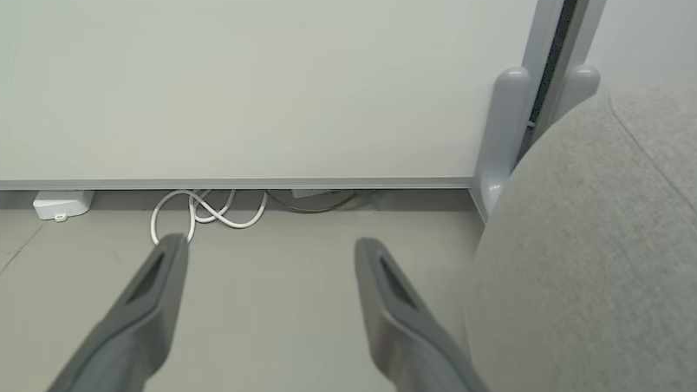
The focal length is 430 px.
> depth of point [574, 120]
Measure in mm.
Roughly 310 millimeters from the viewpoint.
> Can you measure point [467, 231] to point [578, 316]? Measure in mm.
It comes to 469 millimeters.
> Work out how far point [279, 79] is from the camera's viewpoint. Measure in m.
It's roughly 0.560 meters from the lens.
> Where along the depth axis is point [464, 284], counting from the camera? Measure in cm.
That's 60.2 centimeters.
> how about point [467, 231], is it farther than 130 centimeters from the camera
No.
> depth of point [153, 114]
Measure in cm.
It's 58.1 centimeters away.
